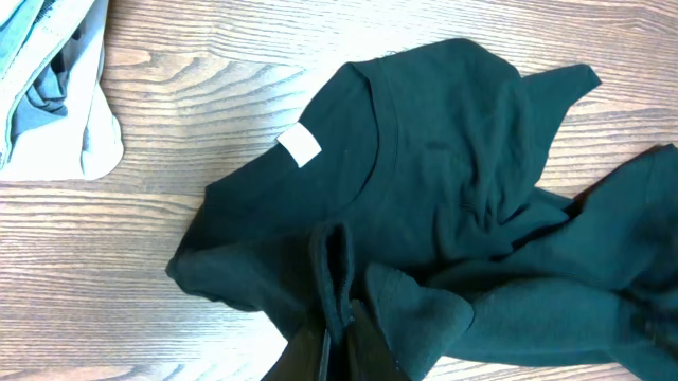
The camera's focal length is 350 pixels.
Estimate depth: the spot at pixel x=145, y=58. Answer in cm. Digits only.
29.1
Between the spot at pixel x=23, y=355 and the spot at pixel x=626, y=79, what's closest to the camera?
spot at pixel x=23, y=355
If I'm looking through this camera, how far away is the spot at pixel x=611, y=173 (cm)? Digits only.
38.2
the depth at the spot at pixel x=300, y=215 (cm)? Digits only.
32.2
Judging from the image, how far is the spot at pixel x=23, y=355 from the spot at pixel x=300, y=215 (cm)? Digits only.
26.9
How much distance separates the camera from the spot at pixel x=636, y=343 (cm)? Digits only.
35.1
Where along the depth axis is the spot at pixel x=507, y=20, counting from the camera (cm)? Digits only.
34.2
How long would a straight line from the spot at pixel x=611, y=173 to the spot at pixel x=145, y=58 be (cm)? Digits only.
48.8
